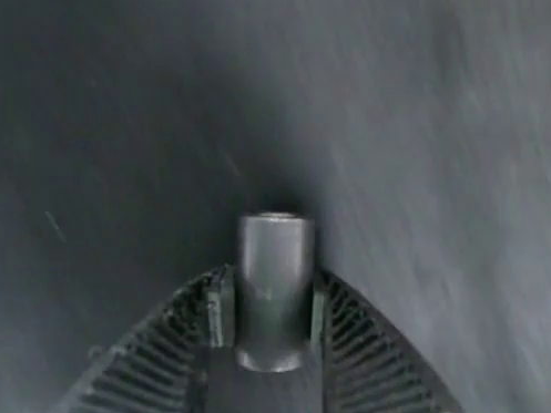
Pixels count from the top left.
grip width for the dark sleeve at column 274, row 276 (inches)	0.7
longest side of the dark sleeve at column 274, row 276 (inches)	1.6
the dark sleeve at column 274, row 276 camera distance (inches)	4.8
